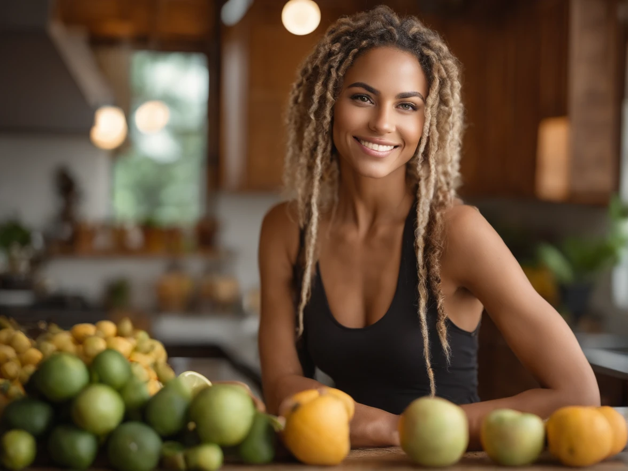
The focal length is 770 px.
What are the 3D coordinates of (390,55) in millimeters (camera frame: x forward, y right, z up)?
(1443, 143, 338)

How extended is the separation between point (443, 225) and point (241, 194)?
3.72m

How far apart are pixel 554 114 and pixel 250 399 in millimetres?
3235

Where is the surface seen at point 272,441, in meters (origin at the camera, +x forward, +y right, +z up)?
(0.98, -0.05, -0.26)

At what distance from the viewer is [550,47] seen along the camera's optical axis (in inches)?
153

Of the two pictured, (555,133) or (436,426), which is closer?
(436,426)

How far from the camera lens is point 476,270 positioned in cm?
140

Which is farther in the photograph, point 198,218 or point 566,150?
point 198,218

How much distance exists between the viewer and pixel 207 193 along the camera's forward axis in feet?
18.0

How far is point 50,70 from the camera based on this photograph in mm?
4422

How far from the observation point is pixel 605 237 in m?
3.99

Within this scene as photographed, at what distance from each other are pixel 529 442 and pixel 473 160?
399 cm

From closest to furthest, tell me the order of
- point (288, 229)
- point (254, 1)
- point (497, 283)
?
point (497, 283), point (288, 229), point (254, 1)

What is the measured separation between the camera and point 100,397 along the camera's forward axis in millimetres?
924

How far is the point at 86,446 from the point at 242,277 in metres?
4.35

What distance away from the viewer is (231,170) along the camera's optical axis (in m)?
4.78

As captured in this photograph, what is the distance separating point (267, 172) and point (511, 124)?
1.49m

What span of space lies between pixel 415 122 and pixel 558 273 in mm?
2548

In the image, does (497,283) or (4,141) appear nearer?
(497,283)

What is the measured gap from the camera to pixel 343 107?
144cm

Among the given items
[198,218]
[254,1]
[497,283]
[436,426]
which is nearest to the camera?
[436,426]

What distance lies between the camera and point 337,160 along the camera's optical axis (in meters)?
1.67

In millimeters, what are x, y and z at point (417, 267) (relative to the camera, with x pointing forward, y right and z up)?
(1501, 202, -62)
